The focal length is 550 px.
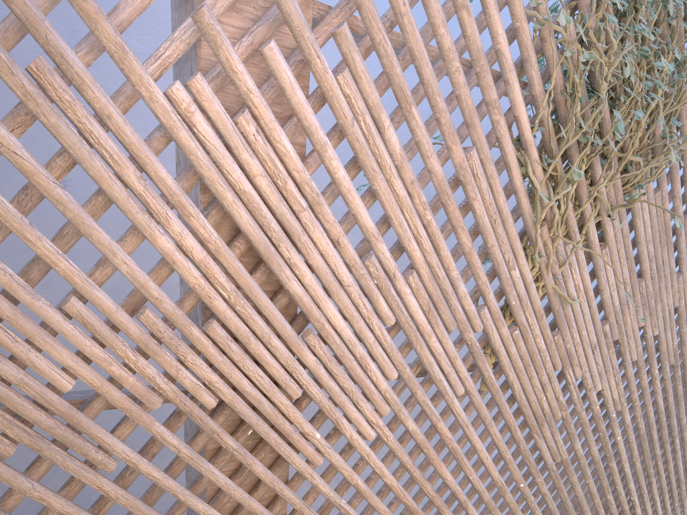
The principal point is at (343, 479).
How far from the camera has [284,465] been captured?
147 centimetres

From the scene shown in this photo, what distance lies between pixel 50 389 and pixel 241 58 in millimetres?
724

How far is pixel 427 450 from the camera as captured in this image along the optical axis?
5.63 ft

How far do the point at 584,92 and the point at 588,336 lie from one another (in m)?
0.77

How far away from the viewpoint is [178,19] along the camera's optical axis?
1.06m

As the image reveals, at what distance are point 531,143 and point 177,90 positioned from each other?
989mm

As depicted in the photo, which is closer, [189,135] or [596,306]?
[189,135]

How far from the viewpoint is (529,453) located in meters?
2.07

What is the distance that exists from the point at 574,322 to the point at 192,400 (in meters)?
1.39

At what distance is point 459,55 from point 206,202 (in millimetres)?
743

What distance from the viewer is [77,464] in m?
1.09

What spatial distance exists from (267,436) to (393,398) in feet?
1.31

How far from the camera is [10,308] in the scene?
3.02 ft

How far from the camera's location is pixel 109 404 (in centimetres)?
118

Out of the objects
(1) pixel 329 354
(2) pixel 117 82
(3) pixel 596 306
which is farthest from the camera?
(2) pixel 117 82

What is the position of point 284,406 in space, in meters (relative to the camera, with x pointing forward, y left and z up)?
(1.33, 0.14, 0.18)

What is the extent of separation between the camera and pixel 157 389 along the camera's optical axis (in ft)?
3.71

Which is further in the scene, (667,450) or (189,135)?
(667,450)

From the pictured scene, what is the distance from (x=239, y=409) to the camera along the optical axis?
1.26 metres

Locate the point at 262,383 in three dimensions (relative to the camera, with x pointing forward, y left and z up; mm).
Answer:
(1267, 185, 221)

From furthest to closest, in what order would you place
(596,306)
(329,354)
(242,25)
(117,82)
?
(117,82) > (596,306) > (329,354) > (242,25)

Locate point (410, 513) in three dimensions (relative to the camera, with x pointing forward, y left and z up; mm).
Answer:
(1876, -227, -115)

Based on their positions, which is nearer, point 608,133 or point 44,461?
point 44,461
